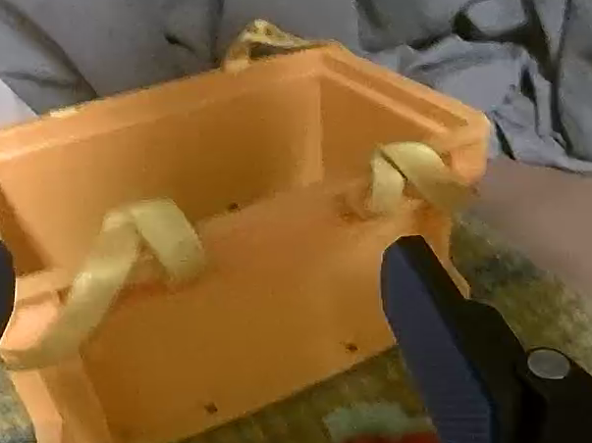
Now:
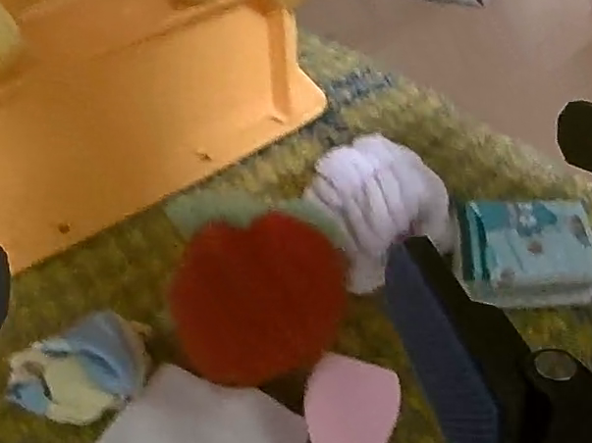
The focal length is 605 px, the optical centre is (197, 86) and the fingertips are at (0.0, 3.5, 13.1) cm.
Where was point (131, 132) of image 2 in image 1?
[287, 327]
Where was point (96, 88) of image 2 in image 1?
[262, 292]
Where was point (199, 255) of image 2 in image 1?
out of view
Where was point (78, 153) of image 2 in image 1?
[233, 344]
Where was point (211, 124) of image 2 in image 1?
[362, 319]
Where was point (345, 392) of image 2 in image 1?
out of view
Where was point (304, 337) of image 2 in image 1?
out of view
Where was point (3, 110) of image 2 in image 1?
[172, 310]
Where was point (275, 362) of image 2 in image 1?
out of view
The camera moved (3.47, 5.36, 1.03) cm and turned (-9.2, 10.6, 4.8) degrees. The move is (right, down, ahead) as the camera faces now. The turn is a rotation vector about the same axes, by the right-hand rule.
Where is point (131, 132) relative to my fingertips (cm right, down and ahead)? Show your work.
Same point in image 1: (287, 327)
Lens distortion: too large to triangulate
Depth ≈ 32.7 cm
Right of the camera = (x - centre x) × depth / focal length = (131 - 197) × 32.7 / 605 = -3.6 cm
Down from the camera = (y - centre y) × depth / focal length = (132 - 86) × 32.7 / 605 = 2.5 cm
Offset = (right, down, depth) - fingertips = (-3.6, 2.5, 32.7) - (0.0, 3.5, 13.1) = (-3.6, -1.0, 19.6) cm
Would the fingertips close on that exact spot? no
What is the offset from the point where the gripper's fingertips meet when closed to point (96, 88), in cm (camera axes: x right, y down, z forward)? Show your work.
Same point in image 1: (262, 292)
Lens distortion: too large to triangulate
Depth ≈ 30.0 cm
Right of the camera = (x - centre x) × depth / focal length = (96 - 197) × 30.0 / 605 = -5.0 cm
Down from the camera = (y - centre y) × depth / focal length = (88 - 86) × 30.0 / 605 = 0.1 cm
Offset = (right, down, depth) - fingertips = (-5.0, 0.1, 30.0) - (0.0, 3.5, 13.1) = (-5.0, -3.4, 16.9) cm
Would the fingertips close on that exact spot? no
